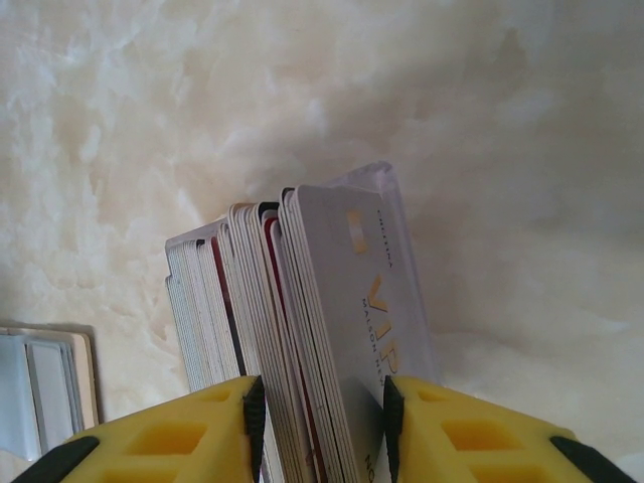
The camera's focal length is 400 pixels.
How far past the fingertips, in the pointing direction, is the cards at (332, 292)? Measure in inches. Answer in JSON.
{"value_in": 0.7}
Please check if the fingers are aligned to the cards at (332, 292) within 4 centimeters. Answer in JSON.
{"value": true}
